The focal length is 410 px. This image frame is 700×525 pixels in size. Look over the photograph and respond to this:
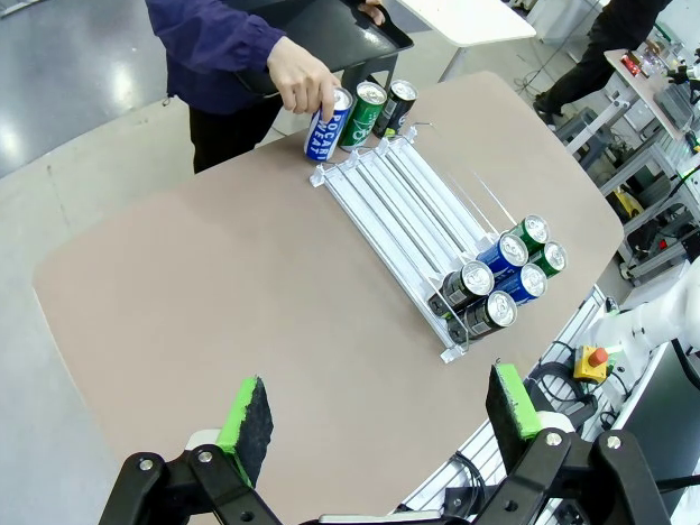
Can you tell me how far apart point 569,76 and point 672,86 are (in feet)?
2.509

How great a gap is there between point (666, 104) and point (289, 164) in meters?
1.850

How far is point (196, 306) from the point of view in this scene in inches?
21.26

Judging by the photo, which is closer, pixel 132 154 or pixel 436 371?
pixel 436 371

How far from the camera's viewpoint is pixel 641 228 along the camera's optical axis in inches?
83.55

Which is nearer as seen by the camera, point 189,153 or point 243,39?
point 243,39

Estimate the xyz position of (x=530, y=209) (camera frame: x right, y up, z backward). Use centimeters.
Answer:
(39.2, 11.7, -82.1)

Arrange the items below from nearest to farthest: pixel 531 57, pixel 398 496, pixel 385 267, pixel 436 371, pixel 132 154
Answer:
pixel 398 496
pixel 436 371
pixel 385 267
pixel 132 154
pixel 531 57

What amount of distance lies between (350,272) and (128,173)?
1351 millimetres

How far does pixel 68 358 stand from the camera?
455mm

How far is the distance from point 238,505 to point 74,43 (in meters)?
2.638

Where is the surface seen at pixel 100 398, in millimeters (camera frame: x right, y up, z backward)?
(-334, -182, -449)

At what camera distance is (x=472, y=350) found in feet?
2.110

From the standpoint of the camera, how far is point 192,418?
479 millimetres

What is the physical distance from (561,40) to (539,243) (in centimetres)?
374.3

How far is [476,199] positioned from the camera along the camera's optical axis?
0.777m

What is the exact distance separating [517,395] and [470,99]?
95.4cm

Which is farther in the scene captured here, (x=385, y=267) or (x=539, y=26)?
(x=539, y=26)

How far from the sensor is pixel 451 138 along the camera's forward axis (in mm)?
830

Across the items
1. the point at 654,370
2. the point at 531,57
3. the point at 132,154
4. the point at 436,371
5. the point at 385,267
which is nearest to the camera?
the point at 436,371

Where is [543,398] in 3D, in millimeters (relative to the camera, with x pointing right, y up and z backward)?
(429, -301, -794)

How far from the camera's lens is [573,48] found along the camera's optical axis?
3.183 metres

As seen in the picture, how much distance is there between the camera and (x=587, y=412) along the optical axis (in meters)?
0.774
